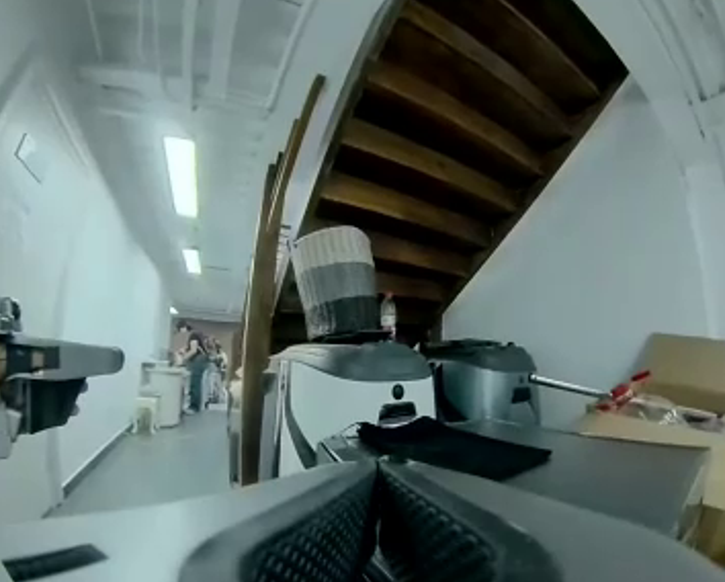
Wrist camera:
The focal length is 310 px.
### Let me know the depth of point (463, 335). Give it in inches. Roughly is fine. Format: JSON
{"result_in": 84}

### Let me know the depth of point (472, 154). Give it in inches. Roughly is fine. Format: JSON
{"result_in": 60}

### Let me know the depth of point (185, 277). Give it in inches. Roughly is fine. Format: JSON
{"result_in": 150}

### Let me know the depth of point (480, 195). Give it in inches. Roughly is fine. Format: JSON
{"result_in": 64}

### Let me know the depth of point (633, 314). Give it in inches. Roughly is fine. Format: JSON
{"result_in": 48}

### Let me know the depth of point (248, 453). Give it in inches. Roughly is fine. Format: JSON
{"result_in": 68}

